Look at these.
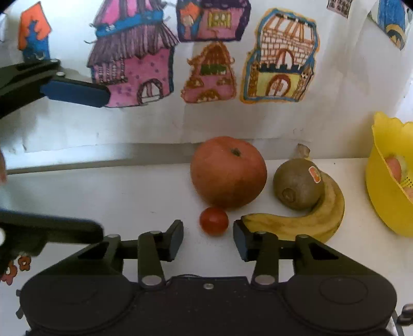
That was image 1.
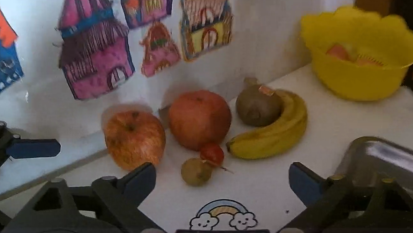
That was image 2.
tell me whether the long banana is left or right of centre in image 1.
Right.

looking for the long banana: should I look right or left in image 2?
Right.

